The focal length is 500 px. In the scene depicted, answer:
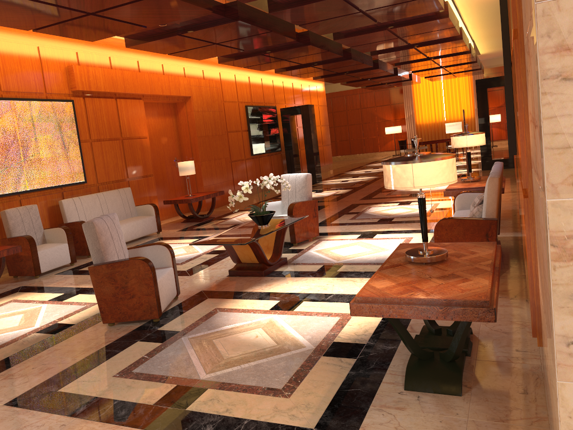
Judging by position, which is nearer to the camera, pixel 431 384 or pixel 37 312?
pixel 431 384

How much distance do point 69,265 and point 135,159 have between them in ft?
10.3

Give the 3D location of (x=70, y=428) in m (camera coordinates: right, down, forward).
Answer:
(-1.23, 1.33, 2.82)

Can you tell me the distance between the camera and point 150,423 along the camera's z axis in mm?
2772

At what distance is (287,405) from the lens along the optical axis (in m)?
2.80

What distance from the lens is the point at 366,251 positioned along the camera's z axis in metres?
6.12

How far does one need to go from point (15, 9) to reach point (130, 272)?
3482 mm

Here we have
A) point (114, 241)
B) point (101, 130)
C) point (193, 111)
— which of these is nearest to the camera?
point (114, 241)

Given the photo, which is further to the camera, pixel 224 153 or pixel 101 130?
pixel 224 153

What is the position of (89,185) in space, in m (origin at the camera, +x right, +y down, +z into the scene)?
(-3.53, -0.17, 8.87)

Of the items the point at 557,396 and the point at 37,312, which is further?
the point at 37,312

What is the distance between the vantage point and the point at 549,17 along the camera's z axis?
1.47 m

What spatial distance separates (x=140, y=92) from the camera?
9.99 meters

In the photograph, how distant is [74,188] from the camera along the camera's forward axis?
8570mm

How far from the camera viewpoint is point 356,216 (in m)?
8.76

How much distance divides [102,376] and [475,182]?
207 inches

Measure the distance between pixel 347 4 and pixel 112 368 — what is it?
5.71 m

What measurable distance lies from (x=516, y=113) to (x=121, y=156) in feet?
26.0

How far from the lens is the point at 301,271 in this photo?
5.57 m

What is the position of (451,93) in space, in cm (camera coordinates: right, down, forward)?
(819, -502, 2456)

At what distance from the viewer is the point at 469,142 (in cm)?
669

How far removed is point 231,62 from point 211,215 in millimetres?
3394

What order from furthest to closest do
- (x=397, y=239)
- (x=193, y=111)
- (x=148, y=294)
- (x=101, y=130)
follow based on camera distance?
(x=193, y=111) → (x=101, y=130) → (x=397, y=239) → (x=148, y=294)
